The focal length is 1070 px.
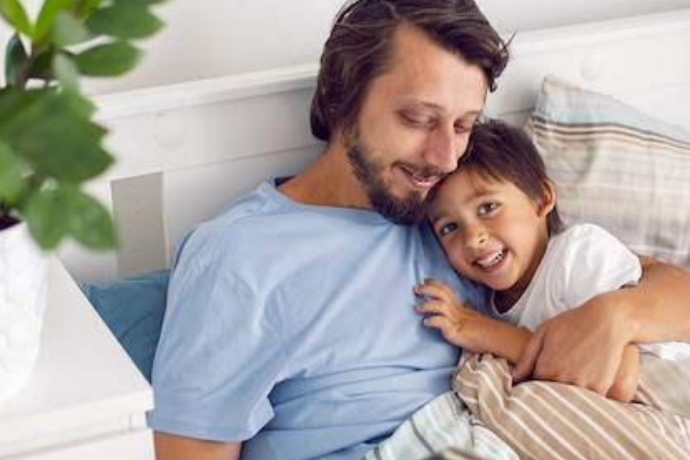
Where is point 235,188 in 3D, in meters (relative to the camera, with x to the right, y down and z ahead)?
(-0.17, -0.06, 1.66)

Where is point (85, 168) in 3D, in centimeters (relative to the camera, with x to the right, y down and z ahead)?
(-19, -4, 77)

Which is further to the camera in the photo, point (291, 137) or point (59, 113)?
point (291, 137)

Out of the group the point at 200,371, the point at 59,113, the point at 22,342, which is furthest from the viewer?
the point at 200,371

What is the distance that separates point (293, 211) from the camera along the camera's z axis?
1.47 metres

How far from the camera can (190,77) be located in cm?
166

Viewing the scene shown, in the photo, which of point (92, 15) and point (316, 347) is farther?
point (316, 347)

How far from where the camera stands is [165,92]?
155cm

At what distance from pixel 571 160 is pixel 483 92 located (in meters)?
0.32

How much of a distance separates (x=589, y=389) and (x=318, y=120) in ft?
1.82

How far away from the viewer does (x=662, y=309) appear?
1.52 metres

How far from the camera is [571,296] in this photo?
60.7 inches

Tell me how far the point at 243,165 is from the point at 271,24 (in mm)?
236

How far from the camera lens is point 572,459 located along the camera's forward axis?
134 centimetres

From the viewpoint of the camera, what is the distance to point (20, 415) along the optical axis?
1.02m

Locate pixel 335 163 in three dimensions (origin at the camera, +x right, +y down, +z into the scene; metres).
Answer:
(-0.01, -0.10, 1.54)

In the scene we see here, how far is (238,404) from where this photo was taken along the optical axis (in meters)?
1.31

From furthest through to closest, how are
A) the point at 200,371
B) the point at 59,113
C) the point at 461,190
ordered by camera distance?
the point at 461,190, the point at 200,371, the point at 59,113

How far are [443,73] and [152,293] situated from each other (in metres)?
0.51

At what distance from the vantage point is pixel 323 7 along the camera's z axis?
1.73m

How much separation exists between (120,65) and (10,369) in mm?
324

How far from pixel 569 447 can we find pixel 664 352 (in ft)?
0.90
